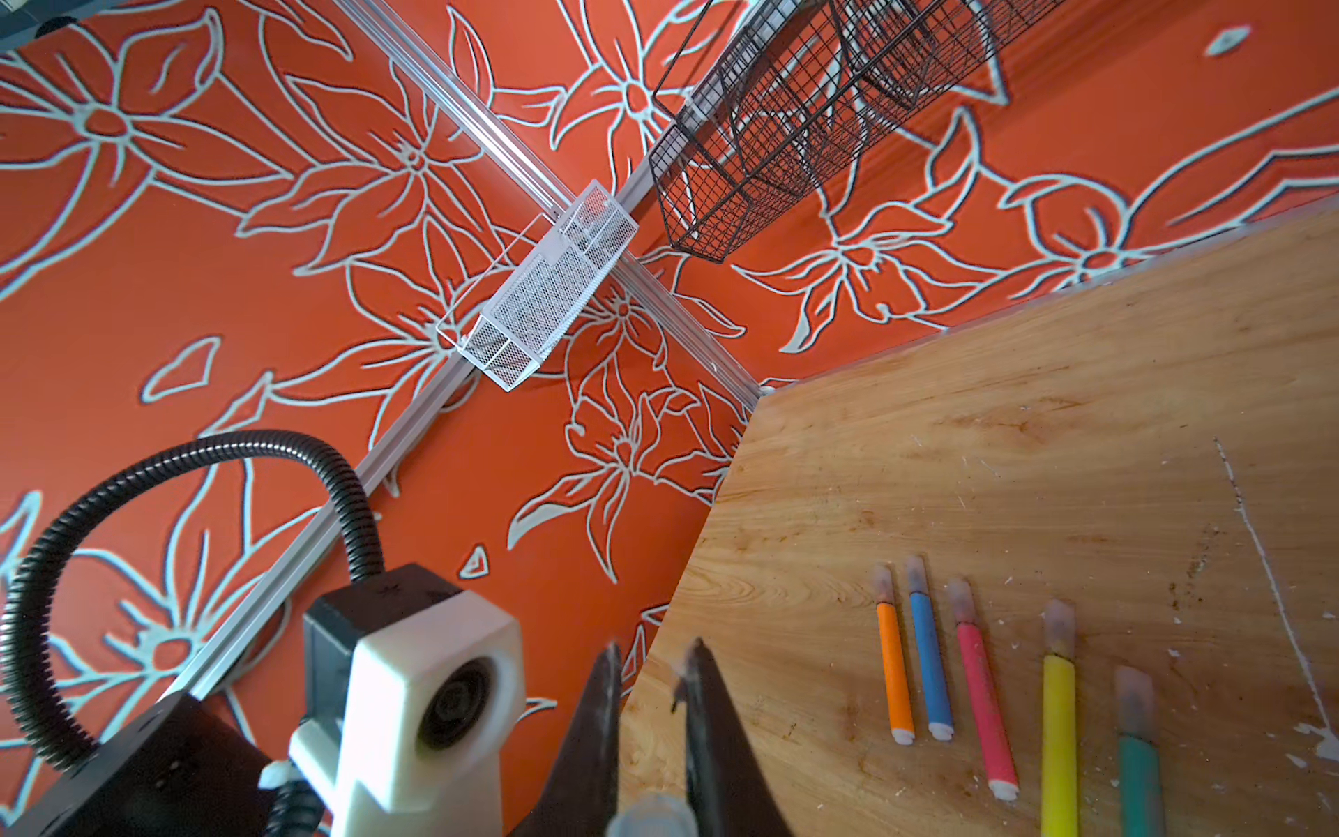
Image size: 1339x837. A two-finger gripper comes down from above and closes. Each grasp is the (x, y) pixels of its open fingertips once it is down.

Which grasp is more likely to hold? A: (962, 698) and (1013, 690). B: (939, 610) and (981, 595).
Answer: A

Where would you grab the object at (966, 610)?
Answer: [[957, 679], [1010, 673]]

